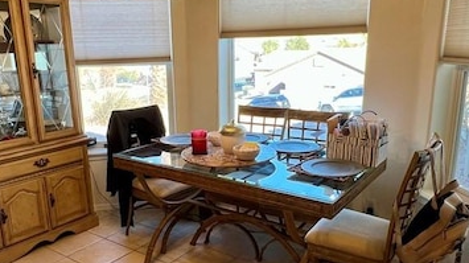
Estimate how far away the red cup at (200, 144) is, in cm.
240.4
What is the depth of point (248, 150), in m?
2.252
